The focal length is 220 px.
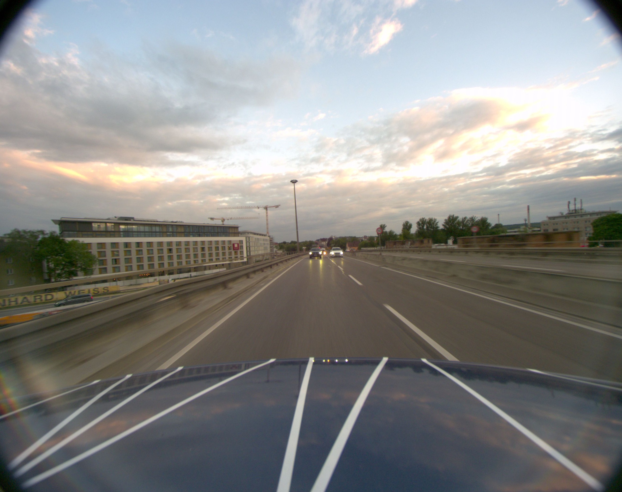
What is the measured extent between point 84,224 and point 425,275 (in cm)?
10496

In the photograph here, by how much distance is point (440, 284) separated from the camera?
883cm

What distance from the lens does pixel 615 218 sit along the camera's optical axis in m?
77.6

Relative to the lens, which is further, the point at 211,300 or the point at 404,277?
the point at 404,277

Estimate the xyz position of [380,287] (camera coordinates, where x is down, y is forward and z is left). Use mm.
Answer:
(1532, 8612, -2712)

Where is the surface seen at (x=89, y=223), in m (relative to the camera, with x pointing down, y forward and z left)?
(-8.68, 75.22, 76.77)

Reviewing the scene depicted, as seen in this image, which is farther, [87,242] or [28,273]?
[87,242]

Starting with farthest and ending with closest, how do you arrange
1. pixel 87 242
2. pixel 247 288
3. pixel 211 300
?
1. pixel 87 242
2. pixel 247 288
3. pixel 211 300

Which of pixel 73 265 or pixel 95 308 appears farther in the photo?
pixel 73 265

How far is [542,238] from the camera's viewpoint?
19.8m

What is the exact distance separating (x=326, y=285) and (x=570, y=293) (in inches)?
268

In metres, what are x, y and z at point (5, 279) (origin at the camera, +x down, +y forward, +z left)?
(7.56, 53.66, 75.40)

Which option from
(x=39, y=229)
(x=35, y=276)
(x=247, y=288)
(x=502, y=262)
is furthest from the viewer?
(x=35, y=276)

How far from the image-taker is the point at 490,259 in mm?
18261

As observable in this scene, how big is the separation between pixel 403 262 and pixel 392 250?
105 feet

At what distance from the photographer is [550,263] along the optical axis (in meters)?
13.6

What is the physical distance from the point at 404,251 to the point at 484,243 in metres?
16.1

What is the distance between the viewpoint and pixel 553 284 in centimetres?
539

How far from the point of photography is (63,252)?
59.8 metres

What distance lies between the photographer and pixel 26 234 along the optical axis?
55.3 meters

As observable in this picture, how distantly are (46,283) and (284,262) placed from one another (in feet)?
277

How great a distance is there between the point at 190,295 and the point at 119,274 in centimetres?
10088

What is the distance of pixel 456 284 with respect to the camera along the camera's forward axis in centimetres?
831
